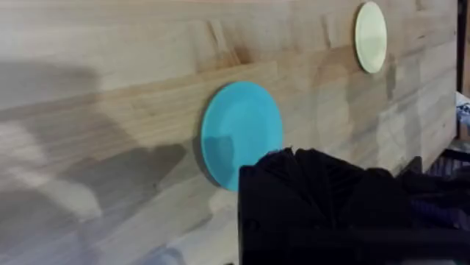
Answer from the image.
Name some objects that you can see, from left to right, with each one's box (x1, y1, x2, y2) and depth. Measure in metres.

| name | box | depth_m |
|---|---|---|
| blue plate | [201, 82, 283, 191] | 0.284 |
| pale yellow plate | [355, 1, 387, 73] | 0.457 |

